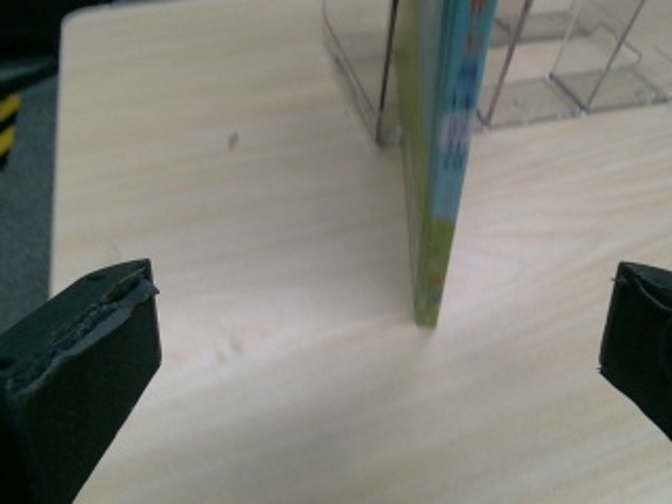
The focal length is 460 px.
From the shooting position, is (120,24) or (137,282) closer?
(137,282)

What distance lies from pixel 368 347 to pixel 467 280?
0.07 m

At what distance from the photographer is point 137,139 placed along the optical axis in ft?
1.00

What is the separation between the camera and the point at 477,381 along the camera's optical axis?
211 mm

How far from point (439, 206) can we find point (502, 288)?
108 mm

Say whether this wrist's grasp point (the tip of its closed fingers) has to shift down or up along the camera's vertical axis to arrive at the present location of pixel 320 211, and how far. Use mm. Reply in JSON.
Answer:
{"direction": "up", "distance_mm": 32}

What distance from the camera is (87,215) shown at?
264mm

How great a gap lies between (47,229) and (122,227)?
996mm

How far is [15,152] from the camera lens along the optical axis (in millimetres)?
1232

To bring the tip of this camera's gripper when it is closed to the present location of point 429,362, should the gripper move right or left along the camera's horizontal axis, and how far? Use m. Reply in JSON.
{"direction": "right", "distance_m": 0.034}

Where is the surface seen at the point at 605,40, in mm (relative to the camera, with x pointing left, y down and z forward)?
(-176, -138, 294)

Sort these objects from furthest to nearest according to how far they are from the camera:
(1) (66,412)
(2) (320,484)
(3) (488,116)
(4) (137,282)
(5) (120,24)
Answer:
1. (5) (120,24)
2. (3) (488,116)
3. (2) (320,484)
4. (4) (137,282)
5. (1) (66,412)

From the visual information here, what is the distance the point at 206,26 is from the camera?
396 mm

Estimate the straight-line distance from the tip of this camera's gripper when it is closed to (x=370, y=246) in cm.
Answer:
14.3

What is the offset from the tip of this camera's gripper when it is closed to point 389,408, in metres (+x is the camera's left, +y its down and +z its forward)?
(-0.014, 0.062, 0.089)

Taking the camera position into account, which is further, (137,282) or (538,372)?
(538,372)

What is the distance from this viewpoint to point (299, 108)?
1.081 ft

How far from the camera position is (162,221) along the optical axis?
0.862ft

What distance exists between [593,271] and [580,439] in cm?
9.6

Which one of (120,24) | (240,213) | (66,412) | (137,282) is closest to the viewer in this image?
(66,412)

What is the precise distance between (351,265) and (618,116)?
0.24m

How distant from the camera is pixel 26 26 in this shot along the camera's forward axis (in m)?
1.39

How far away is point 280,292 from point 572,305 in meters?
0.15

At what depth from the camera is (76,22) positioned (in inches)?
15.63

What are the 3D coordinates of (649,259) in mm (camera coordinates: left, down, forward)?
(-178, 4, 255)

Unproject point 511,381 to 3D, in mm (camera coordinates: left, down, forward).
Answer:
(-82, 60, 211)

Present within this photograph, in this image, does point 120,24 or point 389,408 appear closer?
point 389,408
